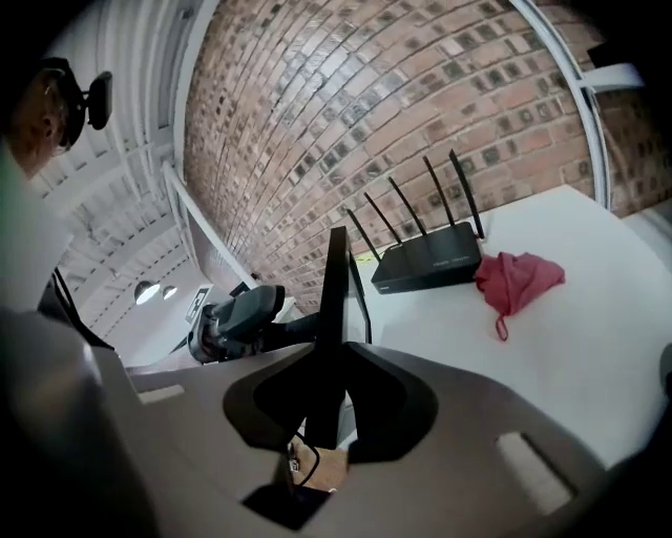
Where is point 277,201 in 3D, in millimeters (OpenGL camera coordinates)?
(-307, 347, -801)

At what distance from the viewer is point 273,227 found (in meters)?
0.96

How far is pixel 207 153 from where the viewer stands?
835 mm

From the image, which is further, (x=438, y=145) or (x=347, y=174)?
(x=347, y=174)

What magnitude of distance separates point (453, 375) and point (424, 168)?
53.4 centimetres

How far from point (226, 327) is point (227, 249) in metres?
1.54

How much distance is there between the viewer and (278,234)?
3.225 feet

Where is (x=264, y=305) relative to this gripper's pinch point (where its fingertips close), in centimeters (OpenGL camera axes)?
(-4.8, 2.2, -0.9)

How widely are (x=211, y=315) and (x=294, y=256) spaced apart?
911 millimetres

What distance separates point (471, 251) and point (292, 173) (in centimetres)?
71.5

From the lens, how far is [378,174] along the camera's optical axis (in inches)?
18.98

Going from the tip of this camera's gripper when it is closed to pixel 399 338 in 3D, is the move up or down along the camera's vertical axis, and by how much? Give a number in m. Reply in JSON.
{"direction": "down", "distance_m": 0.081}

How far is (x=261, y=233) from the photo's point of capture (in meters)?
1.08

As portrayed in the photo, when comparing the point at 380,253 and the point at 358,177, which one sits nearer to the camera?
the point at 358,177

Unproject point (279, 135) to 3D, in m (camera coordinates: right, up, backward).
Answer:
(-0.231, 0.554, -0.543)

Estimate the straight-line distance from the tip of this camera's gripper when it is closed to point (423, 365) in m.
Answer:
0.07

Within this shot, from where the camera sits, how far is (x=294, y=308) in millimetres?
819

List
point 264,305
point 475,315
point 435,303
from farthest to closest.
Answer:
1. point 435,303
2. point 475,315
3. point 264,305

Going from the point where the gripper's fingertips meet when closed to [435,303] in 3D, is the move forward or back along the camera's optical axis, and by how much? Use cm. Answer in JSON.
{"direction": "forward", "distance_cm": 16.7}

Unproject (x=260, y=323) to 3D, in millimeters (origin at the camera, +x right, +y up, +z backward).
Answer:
(-60, -48, -119)

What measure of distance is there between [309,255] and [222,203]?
3.102 ft

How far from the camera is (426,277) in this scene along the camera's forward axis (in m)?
0.29

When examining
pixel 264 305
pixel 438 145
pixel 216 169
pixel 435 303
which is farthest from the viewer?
pixel 216 169

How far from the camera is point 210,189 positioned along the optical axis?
110.6 centimetres

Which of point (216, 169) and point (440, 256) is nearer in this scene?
point (440, 256)

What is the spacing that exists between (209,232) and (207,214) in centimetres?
41.5

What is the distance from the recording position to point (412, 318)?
281 millimetres
